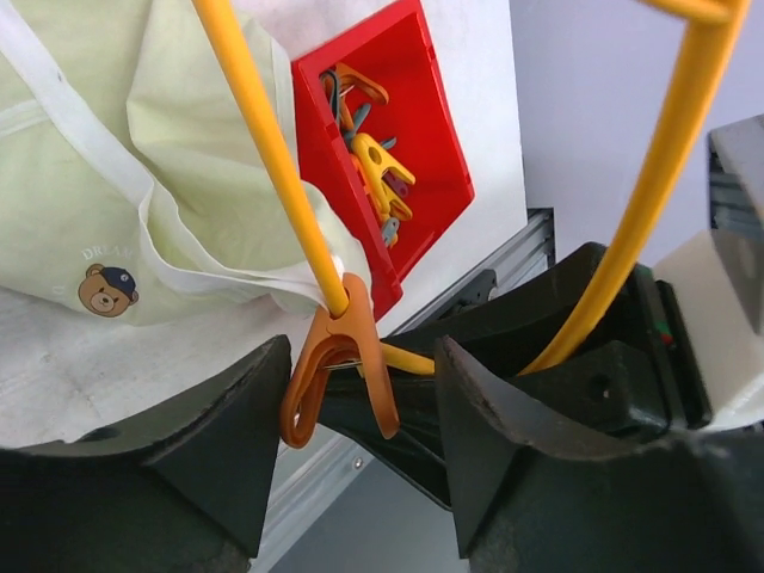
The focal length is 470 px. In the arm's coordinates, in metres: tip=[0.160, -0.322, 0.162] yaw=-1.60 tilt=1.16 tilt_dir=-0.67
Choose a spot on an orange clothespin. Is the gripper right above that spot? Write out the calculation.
Orange clothespin: pixel (343, 339)
Spot straight below the gripper: (145, 314)
Offset right in the image ≈ -0.011 m (measured in the arm's xy plane; from this camera angle, the point appears right of the landing spot)
Offset up in the image ≈ 0.004 m
Image right, in the arm's axes = (cos(yaw), sin(yaw)) = (cos(-1.60), sin(-1.60)) = (-0.029, -1.000)
Image up, in the arm's axes = (-sin(yaw), cos(yaw)) = (1.000, -0.029)
Move = offset right · image right + offset up · image up = -0.011 · (-0.029, -1.000) + 0.004 · (1.000, -0.029) = (0.004, 0.011) m
Goal = tip + move = (0.160, -0.322) + (0.004, 0.011) = (0.164, -0.311) m
Distance to move = √(0.004² + 0.011²) = 0.012 m
Lined up (within 0.02 m)? 0.012 < 0.02, so yes
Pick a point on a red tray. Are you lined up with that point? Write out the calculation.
Red tray: pixel (388, 47)
Spot straight below the gripper: (145, 314)
Offset right in the image ≈ 0.127 m
Offset up in the image ≈ 0.161 m
Image right, in the arm's axes = (cos(yaw), sin(yaw)) = (cos(-1.60), sin(-1.60)) = (-0.029, -1.000)
Image up, in the arm's axes = (-sin(yaw), cos(yaw)) = (1.000, -0.029)
Move = offset right · image right + offset up · image up = 0.127 · (-0.029, -1.000) + 0.161 · (1.000, -0.029) = (0.157, -0.132) m
Goal = tip + move = (0.160, -0.322) + (0.157, -0.132) = (0.317, -0.454) m
Distance to move = √(0.157² + (-0.132)²) = 0.205 m
Lined up (within 0.02 m)? 0.205 ≥ 0.02, so no
